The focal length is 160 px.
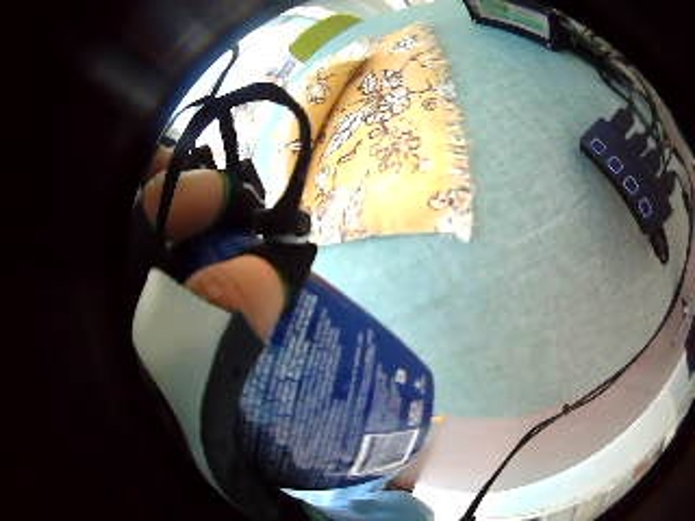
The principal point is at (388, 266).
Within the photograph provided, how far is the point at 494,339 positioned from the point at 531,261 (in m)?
0.074

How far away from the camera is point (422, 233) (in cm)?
14.0

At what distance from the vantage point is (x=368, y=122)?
0.143 meters

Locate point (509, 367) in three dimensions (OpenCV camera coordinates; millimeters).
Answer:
(115, 98, 116)

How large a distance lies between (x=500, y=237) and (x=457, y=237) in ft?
0.112

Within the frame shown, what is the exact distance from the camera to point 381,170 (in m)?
0.147

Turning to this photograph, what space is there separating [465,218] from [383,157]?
9.9 cm

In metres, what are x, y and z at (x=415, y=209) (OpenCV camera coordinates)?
(0.023, -0.049, 0.136)

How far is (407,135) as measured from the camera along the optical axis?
0.127 m

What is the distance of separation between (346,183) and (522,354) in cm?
25.0

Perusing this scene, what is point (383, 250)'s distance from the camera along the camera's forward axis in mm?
164

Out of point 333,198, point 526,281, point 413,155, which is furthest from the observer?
point 333,198

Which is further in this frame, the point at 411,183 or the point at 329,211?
the point at 329,211

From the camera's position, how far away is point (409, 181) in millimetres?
135

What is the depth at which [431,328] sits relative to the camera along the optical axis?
6.00 inches

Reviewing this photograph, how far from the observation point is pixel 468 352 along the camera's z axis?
137mm

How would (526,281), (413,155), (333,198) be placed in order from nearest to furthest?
(526,281)
(413,155)
(333,198)

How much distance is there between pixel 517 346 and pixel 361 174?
226mm

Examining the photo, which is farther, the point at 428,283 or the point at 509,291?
the point at 428,283

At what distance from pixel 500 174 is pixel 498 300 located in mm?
99

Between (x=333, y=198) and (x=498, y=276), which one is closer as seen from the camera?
(x=498, y=276)

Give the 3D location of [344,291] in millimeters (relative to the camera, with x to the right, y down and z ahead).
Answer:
(-57, 33, 208)

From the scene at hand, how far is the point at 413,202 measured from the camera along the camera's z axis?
0.445 ft
